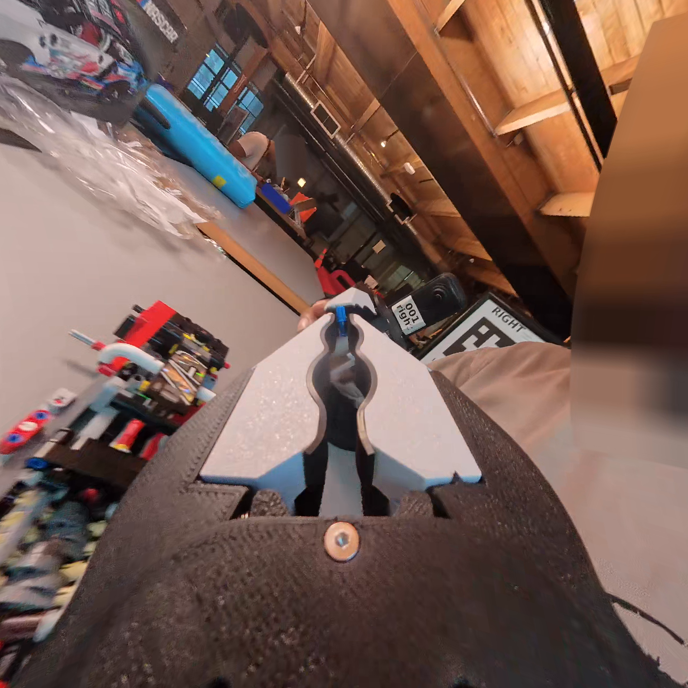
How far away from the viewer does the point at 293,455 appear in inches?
2.70

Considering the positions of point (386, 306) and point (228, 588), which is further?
point (386, 306)

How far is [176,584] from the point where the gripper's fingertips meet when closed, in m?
0.12

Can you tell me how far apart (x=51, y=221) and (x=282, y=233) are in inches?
52.29

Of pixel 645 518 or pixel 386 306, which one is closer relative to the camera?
pixel 645 518

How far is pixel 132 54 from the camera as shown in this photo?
1.432 feet

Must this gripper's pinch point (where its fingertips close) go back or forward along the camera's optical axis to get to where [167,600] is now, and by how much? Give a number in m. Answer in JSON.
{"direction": "back", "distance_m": 0.109}

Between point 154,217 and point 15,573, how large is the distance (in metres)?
0.42

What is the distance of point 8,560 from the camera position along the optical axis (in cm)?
9.9

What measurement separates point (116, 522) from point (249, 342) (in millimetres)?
386

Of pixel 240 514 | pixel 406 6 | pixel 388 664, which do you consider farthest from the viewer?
pixel 406 6

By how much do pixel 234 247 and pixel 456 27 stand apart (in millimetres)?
4100

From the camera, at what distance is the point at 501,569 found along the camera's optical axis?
47 millimetres

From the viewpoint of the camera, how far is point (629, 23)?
203.9cm

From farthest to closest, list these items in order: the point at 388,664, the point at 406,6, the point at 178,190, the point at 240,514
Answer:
1. the point at 406,6
2. the point at 178,190
3. the point at 240,514
4. the point at 388,664

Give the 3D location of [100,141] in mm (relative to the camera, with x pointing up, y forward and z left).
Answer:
(282, 402, 338)

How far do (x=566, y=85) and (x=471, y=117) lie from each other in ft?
4.20

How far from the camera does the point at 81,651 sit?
40 millimetres

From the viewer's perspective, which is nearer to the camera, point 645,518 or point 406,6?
point 645,518

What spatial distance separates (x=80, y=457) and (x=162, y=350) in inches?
4.75

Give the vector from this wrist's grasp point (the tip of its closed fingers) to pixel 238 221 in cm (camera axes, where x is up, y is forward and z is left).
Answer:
(34.2, 68.7, 30.6)

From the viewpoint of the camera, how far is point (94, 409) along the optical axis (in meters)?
0.18

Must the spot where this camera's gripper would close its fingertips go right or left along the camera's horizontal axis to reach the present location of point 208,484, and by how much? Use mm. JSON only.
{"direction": "left", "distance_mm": 30}

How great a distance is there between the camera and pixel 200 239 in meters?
0.58

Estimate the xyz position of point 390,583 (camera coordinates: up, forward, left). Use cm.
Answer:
(-3.8, 4.5, -0.7)

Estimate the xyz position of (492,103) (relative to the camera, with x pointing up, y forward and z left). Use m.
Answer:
(2.762, 3.314, -1.709)

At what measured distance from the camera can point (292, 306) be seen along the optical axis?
71.8 centimetres
